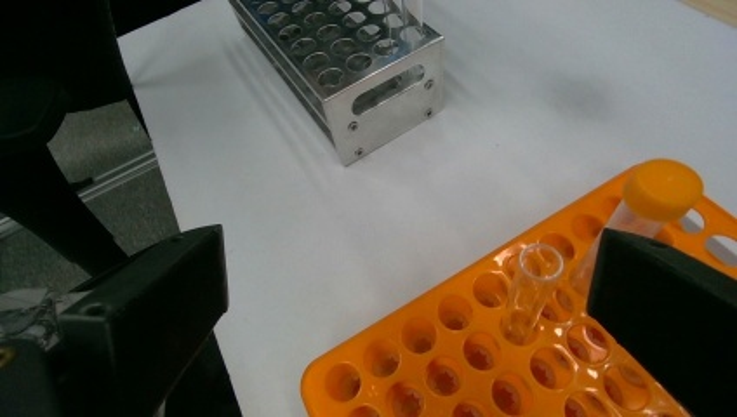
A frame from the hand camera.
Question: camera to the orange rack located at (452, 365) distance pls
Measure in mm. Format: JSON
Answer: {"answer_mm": 187}

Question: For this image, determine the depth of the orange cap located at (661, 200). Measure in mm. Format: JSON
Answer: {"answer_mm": 126}

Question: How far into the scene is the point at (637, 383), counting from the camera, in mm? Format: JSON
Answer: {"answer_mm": 170}

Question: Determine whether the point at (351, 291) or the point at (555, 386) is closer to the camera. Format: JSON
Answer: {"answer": "point at (555, 386)"}

